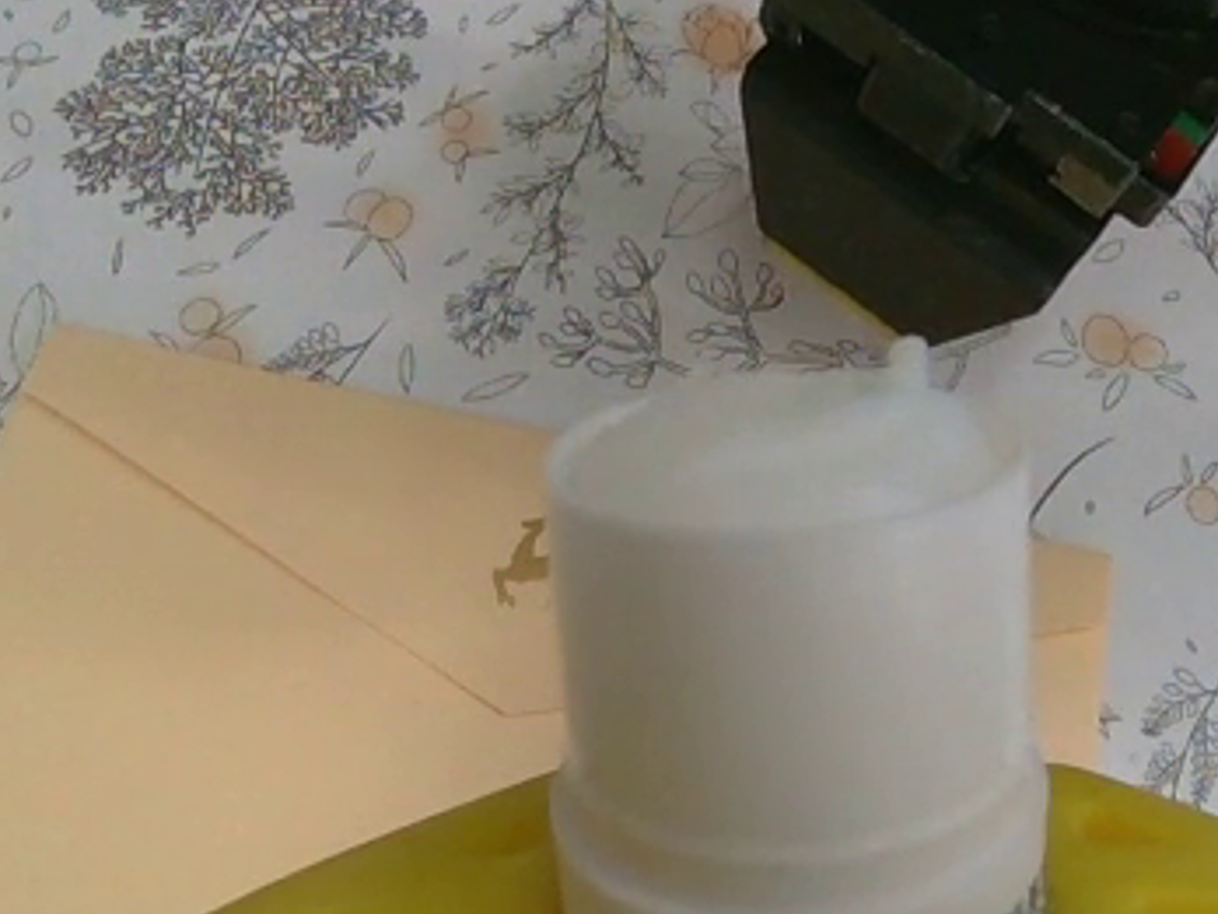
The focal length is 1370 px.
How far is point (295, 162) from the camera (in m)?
0.30
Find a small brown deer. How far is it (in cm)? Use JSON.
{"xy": [519, 576], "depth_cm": 26.0}
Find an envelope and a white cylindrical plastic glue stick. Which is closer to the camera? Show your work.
Envelope: pixel (225, 635), depth ≈ 24.9 cm
White cylindrical plastic glue stick: pixel (799, 786), depth ≈ 5.9 cm
Depths: 5.9 < 24.9
Answer: white cylindrical plastic glue stick
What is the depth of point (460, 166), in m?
0.31
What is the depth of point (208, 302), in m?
0.28
